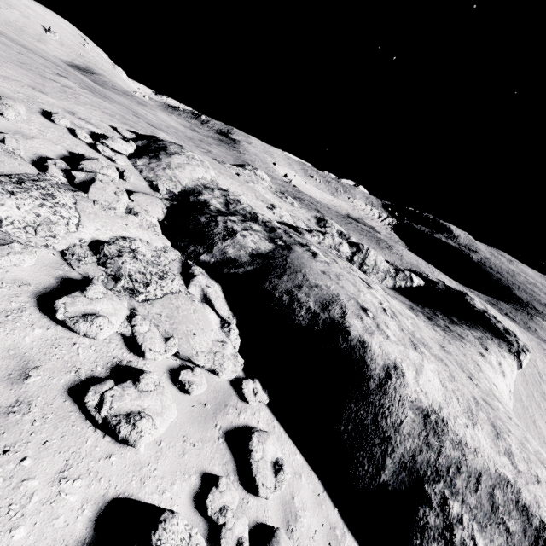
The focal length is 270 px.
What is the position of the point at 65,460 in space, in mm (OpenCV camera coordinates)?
(-2217, 1999, 2914)

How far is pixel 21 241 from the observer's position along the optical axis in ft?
14.1

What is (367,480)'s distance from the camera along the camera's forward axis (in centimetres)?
539

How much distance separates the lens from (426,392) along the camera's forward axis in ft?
20.5

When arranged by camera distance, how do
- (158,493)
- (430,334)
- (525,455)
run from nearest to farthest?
(158,493) < (525,455) < (430,334)

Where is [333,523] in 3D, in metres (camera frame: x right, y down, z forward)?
(1.08, 4.49, 4.89)

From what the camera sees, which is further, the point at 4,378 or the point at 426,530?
the point at 426,530

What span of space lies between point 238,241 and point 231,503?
5809mm

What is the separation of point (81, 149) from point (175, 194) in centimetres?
287

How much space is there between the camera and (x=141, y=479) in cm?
328

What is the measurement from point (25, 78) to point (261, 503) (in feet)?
45.1

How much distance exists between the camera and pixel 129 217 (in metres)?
6.31

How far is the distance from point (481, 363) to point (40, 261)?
671 inches

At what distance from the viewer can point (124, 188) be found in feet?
25.7

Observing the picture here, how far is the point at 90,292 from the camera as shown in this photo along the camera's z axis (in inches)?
170

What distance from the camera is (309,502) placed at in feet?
15.8

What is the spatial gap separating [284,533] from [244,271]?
5017 mm

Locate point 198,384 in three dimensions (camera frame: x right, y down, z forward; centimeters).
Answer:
(-129, 192, 471)

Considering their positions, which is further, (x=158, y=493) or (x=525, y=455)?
(x=525, y=455)

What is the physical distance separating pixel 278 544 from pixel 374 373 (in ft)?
11.6

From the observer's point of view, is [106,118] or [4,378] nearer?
[4,378]

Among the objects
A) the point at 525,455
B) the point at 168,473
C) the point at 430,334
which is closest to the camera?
the point at 168,473

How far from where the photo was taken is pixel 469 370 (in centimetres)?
1053
